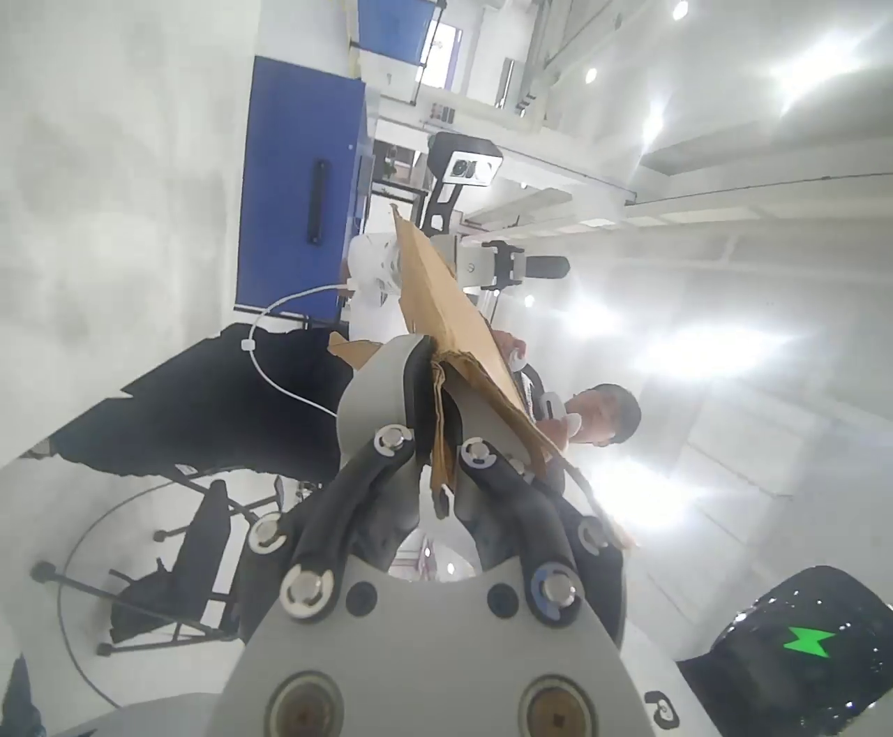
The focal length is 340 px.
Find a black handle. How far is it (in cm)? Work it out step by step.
Location: (321, 167)
Edge pixels: (312, 243), (322, 159)
Span in the image = √((322 - 312)² + (243 - 159)²) = 85 px
Actual span ≈ 13.5 cm
Distance from the camera = focal length × actual span / span in the image = 340 × 13.5 / 85 = 54.0 cm
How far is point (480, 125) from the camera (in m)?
5.287
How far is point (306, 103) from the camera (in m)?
0.511
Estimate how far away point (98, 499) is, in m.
1.209
